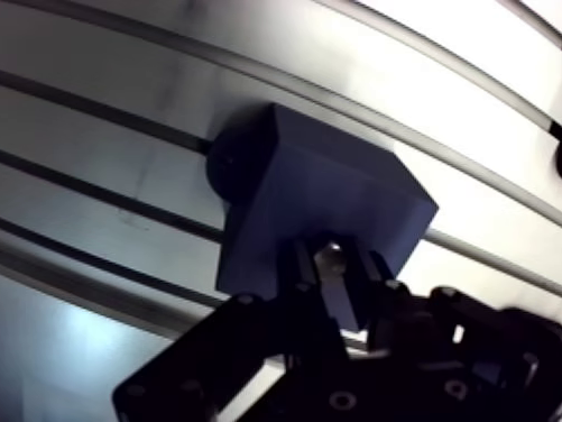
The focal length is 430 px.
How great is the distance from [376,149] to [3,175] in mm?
225

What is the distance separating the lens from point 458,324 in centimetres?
12.4

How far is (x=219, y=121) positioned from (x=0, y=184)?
0.493ft

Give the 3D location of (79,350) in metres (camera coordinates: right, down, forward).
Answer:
(-0.148, 0.104, 0.282)

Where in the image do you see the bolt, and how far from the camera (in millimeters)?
(332, 257), 172 millimeters

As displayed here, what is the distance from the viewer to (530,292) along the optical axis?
291 mm

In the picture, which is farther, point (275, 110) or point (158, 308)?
point (158, 308)

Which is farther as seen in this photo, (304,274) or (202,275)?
(202,275)

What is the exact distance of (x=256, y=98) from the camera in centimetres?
22.1

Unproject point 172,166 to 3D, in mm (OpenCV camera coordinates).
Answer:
(-61, -25, 236)

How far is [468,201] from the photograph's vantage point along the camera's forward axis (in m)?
0.25

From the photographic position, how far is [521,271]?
291 mm

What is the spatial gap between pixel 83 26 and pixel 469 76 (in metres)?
0.22

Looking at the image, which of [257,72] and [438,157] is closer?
[257,72]

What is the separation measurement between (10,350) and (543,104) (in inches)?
16.64

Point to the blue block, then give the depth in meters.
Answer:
(339, 185), 0.167 meters

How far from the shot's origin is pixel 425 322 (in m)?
0.11

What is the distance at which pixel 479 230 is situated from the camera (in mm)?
263

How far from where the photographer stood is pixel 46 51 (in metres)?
0.20
